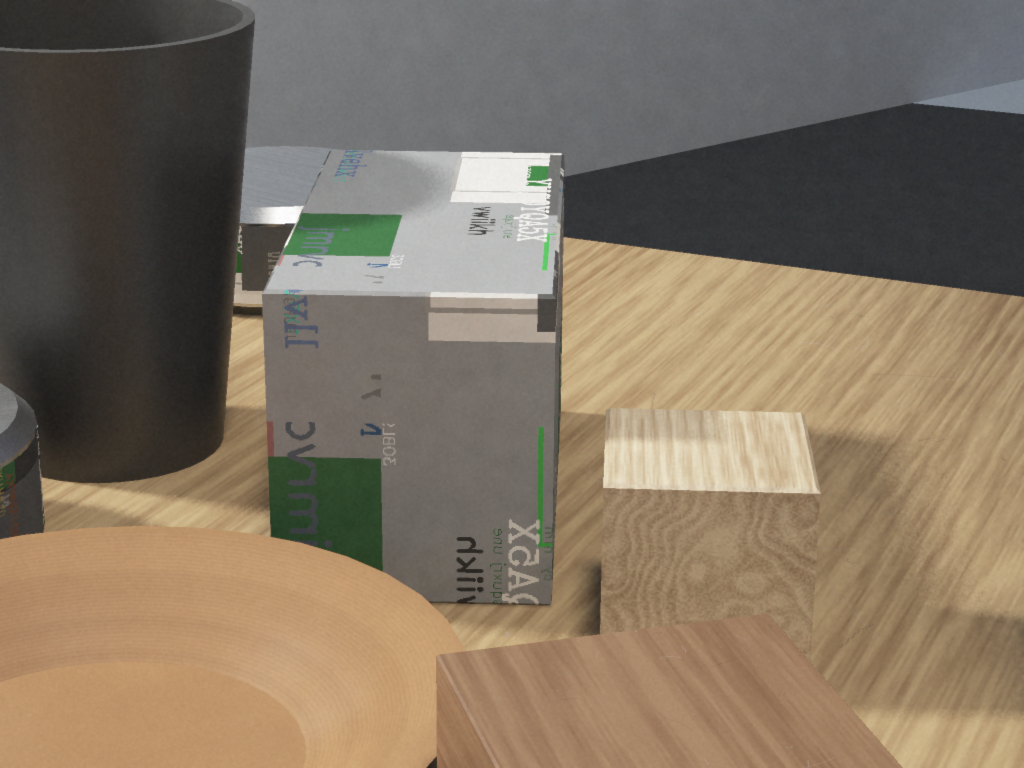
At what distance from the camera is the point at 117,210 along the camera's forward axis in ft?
1.705

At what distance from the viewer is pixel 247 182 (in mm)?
693

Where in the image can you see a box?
(422,370)

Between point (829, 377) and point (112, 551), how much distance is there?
24.2 centimetres

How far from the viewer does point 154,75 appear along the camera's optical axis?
0.509 meters

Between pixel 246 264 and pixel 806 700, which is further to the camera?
pixel 246 264

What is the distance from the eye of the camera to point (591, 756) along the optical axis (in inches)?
13.29

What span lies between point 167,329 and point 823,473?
17.2 centimetres

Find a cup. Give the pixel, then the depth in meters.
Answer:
(121, 226), 0.522 meters

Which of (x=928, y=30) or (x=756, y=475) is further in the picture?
(x=928, y=30)

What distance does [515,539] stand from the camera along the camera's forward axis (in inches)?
18.93

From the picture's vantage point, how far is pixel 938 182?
440.5cm

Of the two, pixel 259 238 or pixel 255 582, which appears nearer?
pixel 255 582

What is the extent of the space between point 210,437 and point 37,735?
15.4 cm

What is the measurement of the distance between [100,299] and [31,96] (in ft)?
0.175

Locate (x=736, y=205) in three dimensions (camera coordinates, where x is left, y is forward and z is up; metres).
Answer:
(-0.440, 4.233, 0.349)

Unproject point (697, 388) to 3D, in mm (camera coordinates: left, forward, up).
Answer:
(-53, 619, -1)

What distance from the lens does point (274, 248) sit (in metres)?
0.666

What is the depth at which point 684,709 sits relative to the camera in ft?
1.154
